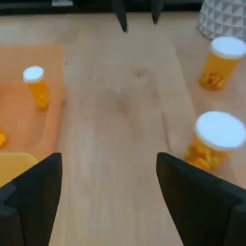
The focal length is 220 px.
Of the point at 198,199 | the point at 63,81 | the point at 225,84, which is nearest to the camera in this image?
the point at 198,199

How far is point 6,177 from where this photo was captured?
0.216 meters

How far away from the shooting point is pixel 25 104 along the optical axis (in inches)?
12.51

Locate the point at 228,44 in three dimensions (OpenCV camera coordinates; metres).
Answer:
(0.140, -0.105, 0.320)

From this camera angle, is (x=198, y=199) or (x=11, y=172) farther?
(x=11, y=172)

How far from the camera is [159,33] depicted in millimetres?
455

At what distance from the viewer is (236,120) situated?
233mm

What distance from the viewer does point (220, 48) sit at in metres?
0.314

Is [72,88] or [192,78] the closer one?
[72,88]

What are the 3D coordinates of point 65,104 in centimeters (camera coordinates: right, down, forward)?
(-8.7, -2.8, 32.4)

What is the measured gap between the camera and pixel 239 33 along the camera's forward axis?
416 mm

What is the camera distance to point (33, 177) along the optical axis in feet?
0.244

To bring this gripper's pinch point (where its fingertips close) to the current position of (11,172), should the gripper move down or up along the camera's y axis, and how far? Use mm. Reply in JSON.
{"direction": "down", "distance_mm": 30}

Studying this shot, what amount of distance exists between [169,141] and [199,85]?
122mm

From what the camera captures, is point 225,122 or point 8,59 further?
point 8,59

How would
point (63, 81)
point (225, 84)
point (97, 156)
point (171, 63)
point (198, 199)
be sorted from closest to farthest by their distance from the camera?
point (198, 199) < point (97, 156) < point (63, 81) < point (225, 84) < point (171, 63)

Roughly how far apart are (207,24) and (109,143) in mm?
313

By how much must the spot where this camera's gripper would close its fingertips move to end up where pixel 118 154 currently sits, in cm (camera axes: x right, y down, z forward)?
(0.0, 1.9, 16.6)

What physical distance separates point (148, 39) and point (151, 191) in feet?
1.007

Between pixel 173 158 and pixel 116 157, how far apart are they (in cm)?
17.7

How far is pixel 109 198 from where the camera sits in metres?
0.240

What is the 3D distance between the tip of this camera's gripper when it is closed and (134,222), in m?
0.143

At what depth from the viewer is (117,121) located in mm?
309

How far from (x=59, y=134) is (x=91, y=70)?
139 mm

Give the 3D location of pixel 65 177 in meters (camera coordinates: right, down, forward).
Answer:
(-0.067, 0.064, 0.251)

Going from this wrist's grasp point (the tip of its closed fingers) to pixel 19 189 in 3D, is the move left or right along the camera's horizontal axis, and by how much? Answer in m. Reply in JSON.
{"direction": "left", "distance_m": 0.026}

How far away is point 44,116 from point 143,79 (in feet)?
0.552
